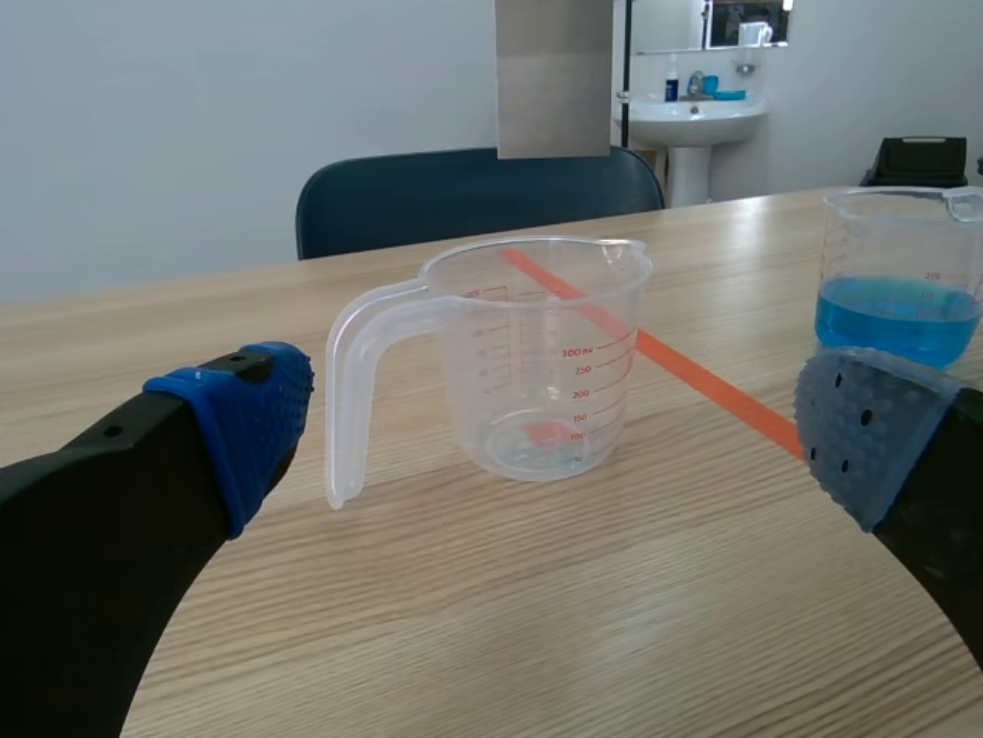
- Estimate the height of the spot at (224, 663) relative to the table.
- Approximately 0.0 centimeters.
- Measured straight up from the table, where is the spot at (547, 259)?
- Approximately 8.0 centimeters.
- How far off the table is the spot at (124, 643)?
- Approximately 9.9 centimeters.
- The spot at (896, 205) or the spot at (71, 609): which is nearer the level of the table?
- The spot at (896, 205).
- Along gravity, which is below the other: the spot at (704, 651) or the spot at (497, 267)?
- The spot at (704, 651).
